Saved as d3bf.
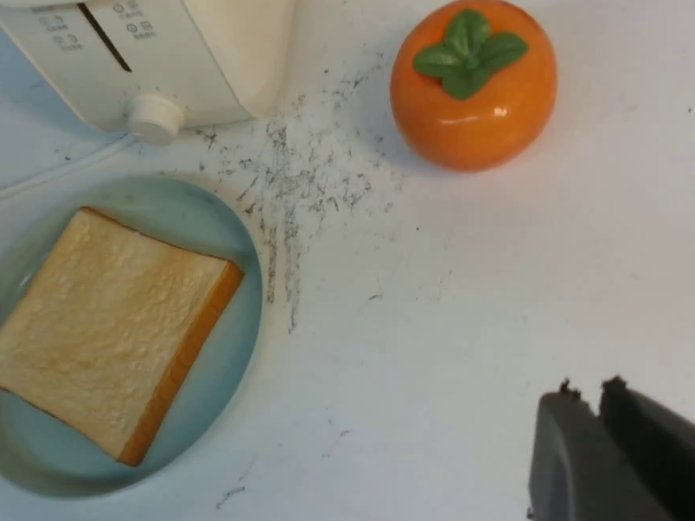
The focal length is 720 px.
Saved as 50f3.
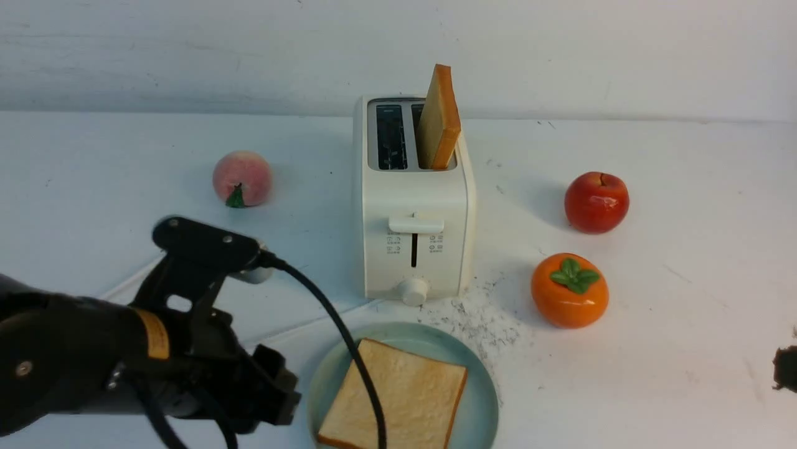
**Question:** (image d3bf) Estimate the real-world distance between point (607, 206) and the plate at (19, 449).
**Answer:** Approximately 0.340 m.

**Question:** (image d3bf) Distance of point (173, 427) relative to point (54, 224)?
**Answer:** Approximately 0.170 m.

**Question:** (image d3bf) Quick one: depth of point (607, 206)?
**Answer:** Approximately 0.369 m.

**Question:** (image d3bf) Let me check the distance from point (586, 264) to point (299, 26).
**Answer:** Approximately 0.251 m.

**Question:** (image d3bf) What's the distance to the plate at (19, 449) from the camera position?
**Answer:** Approximately 0.394 m.

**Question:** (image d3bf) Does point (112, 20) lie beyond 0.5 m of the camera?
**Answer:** Nope.

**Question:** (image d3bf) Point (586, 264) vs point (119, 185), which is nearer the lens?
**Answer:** Point (586, 264).

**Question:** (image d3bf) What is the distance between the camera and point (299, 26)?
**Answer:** Approximately 0.486 m.

